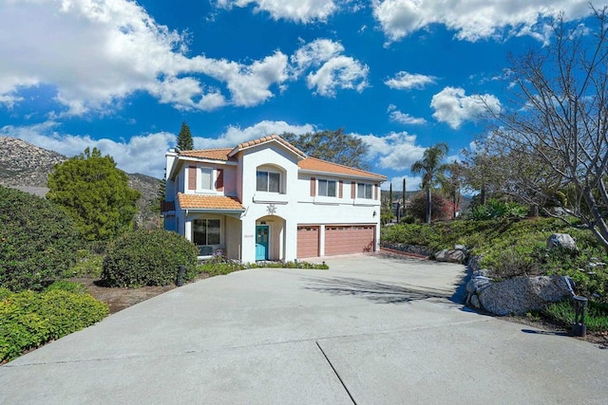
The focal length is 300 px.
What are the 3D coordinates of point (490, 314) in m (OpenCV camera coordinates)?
(4.26, 2.56, 6.95)

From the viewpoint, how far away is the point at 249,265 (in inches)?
577

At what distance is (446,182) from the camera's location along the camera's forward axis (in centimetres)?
3166

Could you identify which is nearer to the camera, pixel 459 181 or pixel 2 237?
pixel 2 237

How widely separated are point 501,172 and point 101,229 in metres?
19.6

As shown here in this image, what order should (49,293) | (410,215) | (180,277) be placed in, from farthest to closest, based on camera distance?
(410,215) > (180,277) > (49,293)

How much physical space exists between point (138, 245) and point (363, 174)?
15.7m

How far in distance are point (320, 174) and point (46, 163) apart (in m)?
39.6

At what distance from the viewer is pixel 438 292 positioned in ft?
32.0

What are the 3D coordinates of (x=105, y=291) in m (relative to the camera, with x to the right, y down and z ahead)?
(-5.65, 2.55, 8.67)

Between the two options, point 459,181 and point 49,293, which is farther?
point 459,181

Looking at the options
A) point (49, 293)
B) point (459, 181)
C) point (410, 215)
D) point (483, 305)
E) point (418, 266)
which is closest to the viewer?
point (49, 293)

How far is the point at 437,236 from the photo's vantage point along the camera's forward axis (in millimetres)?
21328

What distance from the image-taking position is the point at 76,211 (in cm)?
1684

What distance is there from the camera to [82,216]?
17.2 meters

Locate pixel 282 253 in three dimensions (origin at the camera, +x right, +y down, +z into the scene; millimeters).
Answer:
(-1234, 2961, 17562)

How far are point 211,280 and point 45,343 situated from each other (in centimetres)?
579

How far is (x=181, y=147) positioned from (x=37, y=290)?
3524 cm

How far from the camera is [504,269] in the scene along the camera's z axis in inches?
348

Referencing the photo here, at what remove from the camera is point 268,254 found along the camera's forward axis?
1823 centimetres

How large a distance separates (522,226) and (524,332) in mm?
14209

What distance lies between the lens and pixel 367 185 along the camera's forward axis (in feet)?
72.6
